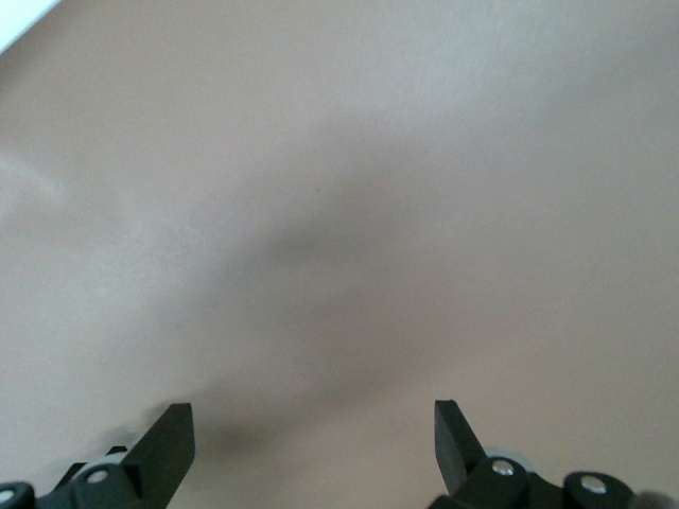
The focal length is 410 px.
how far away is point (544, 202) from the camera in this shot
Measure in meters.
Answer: Approximately 0.413 m
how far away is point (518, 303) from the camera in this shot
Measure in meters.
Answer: Approximately 0.451 m
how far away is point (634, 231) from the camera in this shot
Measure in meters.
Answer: Approximately 0.412 m
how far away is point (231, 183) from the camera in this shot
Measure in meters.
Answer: Approximately 0.442 m
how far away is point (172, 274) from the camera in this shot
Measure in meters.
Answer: Approximately 0.485 m
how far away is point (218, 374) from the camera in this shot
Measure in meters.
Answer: Approximately 0.525 m
